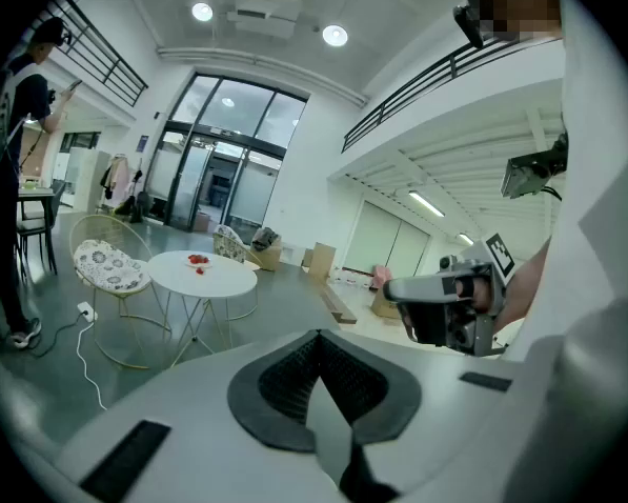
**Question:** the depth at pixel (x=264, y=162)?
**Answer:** Approximately 3.72 m.

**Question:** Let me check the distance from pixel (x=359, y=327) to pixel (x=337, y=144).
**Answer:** Approximately 4.32 m.

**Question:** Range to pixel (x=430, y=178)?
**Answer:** Approximately 2.36 m.

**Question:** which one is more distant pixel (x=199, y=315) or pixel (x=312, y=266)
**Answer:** Pixel (x=312, y=266).

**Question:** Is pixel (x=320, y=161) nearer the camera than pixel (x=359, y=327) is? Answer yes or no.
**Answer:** No.

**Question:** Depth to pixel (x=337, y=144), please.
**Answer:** Approximately 3.75 m.

